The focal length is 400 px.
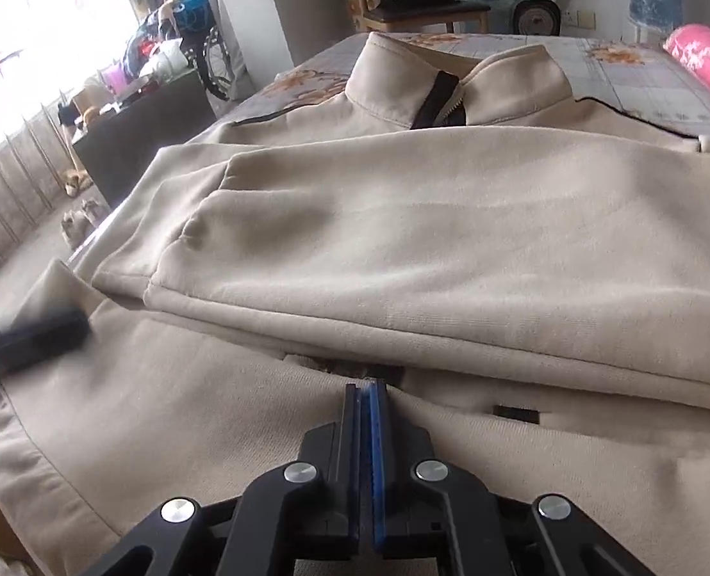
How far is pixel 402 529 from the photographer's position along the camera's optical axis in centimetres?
6.6

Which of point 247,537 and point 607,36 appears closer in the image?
point 247,537

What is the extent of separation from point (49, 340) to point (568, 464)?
183mm

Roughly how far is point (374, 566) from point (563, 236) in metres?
0.15

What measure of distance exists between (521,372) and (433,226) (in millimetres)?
89

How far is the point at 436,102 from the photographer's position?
270mm

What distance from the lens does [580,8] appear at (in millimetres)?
1275

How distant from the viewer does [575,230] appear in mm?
157

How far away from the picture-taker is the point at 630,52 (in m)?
0.38

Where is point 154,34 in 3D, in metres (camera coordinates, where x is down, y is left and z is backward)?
(-1.354, 1.069, -1.574)

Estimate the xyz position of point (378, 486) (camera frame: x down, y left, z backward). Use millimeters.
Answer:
(43, -5, -78)

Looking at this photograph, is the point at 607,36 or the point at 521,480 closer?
the point at 521,480

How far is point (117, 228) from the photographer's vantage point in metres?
0.26

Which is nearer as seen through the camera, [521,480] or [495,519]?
[495,519]

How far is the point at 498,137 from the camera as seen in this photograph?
8.12 inches

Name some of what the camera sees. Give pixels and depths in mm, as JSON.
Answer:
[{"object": "bed sheet", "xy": [610, 63], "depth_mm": 363}, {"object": "large beige zip jacket", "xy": [494, 260], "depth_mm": 159}, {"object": "wooden chair", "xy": [436, 13], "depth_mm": 1091}]

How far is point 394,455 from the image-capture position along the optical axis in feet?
0.29

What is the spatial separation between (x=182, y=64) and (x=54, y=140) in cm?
122.8
